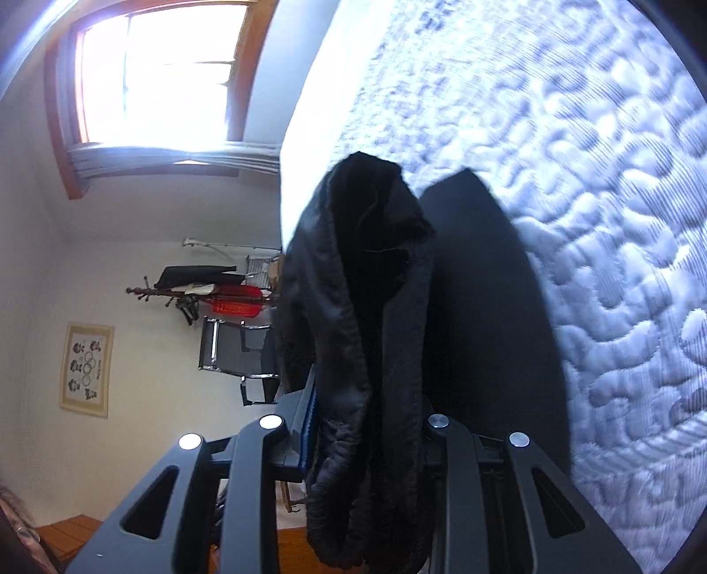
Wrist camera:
Input: please estimate depth for the spot at (267, 194)
No need to be exact. Reply in plain English.
Output: From the viewpoint of this photo, the spot at (267, 194) is 2.3 m away.
Input: From this vantage point, how far off is the spot at (551, 308)? No need to be exact. Reply in plain English.
Output: The range from the camera to the spot at (551, 308) is 0.1 m.
Input: Please tell me whether the spot at (581, 217) or the spot at (481, 347) is farther from the camera. Reply in plain English.
Output: Depth comparison of the spot at (581, 217) and the spot at (481, 347): the farther is the spot at (481, 347).
Input: Of the two, the spot at (286, 148) and the spot at (219, 340), which one is farther back? Reply in plain English.
Output: Between the spot at (286, 148) and the spot at (219, 340), the more distant from the lens is the spot at (219, 340).
Input: How far away does the spot at (181, 147) sit from the point where this was shot? No need to be exact. Reply in plain English.
Output: The spot at (181, 147) sits 1.6 m from the camera.
